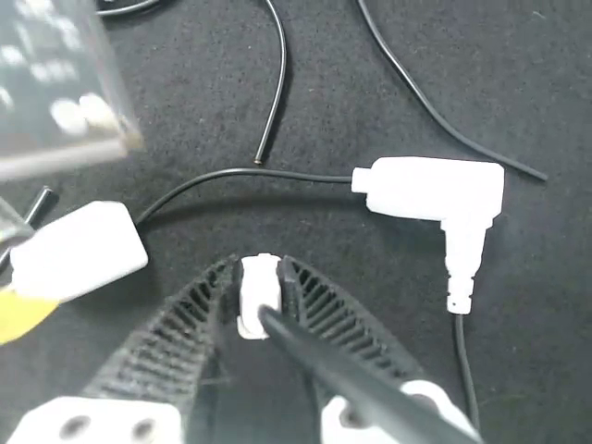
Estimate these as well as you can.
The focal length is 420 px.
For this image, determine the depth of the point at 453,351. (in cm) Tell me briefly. Roughly 17.1 centimeters.
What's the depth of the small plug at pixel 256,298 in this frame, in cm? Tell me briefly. The small plug at pixel 256,298 sits about 12.1 centimeters away.
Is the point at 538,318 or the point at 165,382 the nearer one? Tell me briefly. The closer one is the point at 165,382.
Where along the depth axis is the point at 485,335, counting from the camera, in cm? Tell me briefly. The point at 485,335 sits about 17.2 centimeters away.
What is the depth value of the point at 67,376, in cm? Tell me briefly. Estimated at 18.1 centimeters.
